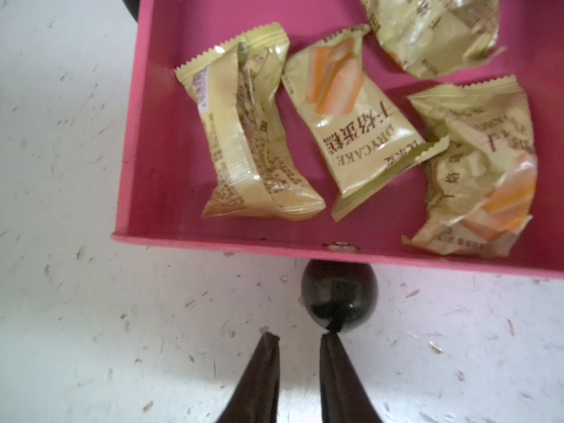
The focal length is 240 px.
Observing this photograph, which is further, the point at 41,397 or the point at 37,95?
the point at 37,95

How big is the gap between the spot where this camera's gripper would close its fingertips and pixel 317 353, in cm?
2.5

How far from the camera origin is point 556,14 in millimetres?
93

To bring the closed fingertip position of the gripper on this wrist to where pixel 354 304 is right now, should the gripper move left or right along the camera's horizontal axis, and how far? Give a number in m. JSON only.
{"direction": "right", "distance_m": 0.020}

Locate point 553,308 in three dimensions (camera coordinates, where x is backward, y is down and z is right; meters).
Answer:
(-0.103, 0.044, 0.131)

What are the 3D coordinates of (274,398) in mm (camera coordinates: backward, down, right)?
(-88, 65, -2)

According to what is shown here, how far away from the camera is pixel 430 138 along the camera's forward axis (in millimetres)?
109

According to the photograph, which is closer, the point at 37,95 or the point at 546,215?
the point at 546,215

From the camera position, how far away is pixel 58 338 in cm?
12.8

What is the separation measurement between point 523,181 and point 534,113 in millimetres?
37

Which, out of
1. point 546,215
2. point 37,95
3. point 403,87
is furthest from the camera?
point 37,95

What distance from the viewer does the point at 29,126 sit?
14.9 cm

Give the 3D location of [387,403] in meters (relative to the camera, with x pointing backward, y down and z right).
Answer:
(-0.106, 0.084, 0.049)

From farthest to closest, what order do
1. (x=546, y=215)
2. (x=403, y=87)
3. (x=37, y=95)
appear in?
1. (x=37, y=95)
2. (x=403, y=87)
3. (x=546, y=215)

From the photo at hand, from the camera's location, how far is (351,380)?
0.067 meters

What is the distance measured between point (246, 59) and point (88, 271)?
128 millimetres

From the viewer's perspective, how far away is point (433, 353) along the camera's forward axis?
4.21 inches

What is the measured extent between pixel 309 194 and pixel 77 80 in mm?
159

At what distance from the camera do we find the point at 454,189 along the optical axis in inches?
3.76

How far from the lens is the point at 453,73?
0.113 meters

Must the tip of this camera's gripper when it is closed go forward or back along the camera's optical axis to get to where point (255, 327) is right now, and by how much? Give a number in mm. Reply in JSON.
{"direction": "forward", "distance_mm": 23}

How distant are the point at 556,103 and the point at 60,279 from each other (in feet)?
0.801

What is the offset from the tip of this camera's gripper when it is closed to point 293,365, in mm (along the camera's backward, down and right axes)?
(-18, 19, -2)

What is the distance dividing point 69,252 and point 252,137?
120 millimetres

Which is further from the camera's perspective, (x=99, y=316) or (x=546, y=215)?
(x=99, y=316)

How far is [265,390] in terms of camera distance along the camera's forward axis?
73 mm
